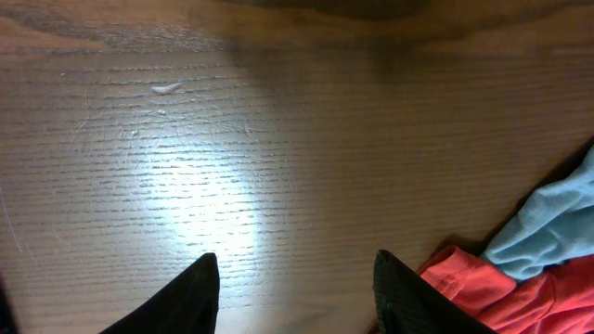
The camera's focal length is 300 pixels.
For this image, determine the depth of the red garment at 545,305. Tell me briefly. The depth is 204 mm.
From the wrist camera view, how far is the light blue garment at 545,237 from the fingertips? Tell me briefly. 193 mm, roughly.
in my own camera frame should I move up or down so I'm pointing straight at the red garment at 545,305
Tell me briefly. Should be down.
Relative to the TCP, is the red garment at 545,305 off to the right? Write 1 for yes and 0 for no. 1
